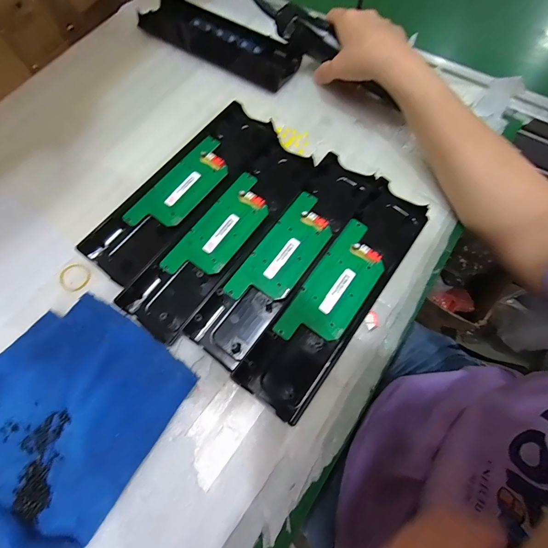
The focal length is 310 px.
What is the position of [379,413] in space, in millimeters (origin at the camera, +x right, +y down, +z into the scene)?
(131, 173, 384)

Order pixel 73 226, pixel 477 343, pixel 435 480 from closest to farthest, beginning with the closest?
pixel 435 480 < pixel 73 226 < pixel 477 343

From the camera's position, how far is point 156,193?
33.9 centimetres

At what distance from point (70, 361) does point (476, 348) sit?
3.995 ft

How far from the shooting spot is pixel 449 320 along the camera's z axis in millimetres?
967

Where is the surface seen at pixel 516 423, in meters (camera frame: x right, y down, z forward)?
(0.187, 0.115, 0.238)

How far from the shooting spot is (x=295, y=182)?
1.154 ft

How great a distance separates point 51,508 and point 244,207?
306 millimetres

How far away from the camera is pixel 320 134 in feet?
1.229

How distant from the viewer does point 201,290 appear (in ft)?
1.009

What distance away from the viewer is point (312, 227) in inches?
12.55

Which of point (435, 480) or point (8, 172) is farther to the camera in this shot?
point (8, 172)

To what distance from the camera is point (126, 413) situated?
0.883 feet

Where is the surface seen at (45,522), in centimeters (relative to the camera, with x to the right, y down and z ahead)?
(-17.6, 19.1, 23.8)

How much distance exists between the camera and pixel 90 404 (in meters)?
0.271

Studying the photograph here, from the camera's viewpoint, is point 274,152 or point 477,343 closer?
point 274,152

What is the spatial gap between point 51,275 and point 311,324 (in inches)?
11.01

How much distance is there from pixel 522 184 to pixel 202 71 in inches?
15.60

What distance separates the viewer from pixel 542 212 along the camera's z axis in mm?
282

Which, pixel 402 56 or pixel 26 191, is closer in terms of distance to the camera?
pixel 402 56

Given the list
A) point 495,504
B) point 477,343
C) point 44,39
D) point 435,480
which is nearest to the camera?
point 495,504

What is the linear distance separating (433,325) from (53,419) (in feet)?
3.444

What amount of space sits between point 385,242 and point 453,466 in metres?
0.209
